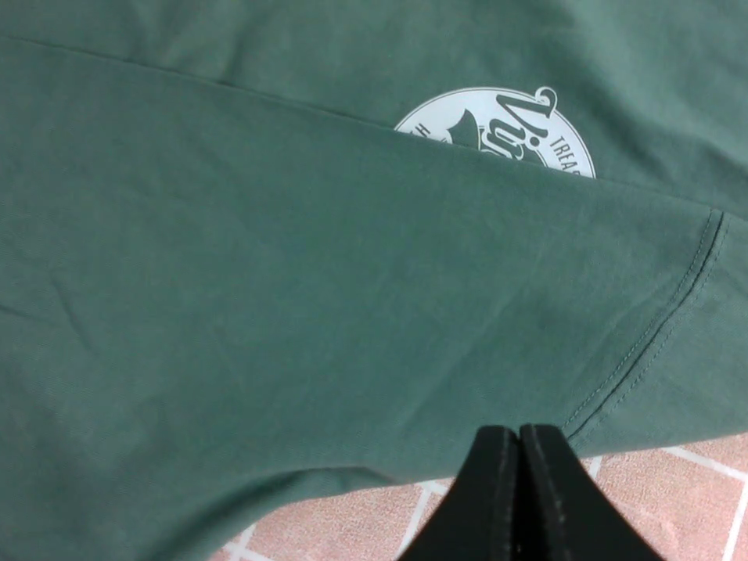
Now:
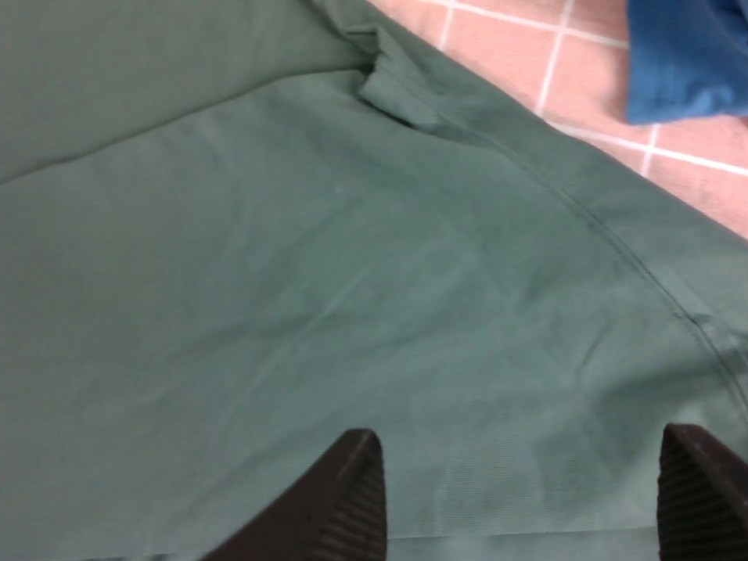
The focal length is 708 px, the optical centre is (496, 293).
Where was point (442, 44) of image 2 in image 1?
out of view
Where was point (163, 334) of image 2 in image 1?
out of view
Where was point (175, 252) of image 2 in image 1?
out of view
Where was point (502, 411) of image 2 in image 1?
out of view
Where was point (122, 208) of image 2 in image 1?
out of view
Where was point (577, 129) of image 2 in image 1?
out of view
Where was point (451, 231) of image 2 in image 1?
out of view
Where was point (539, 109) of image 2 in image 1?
out of view
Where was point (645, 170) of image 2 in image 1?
out of view
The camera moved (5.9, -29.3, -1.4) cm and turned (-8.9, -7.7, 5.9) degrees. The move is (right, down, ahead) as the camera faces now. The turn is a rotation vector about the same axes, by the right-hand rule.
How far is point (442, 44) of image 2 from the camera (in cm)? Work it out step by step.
In image 1: out of view, so can't triangulate
Depth by eye ≈ 29.6 cm
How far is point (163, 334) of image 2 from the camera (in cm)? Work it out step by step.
In image 1: out of view, so can't triangulate
Depth by eye ≈ 28.3 cm
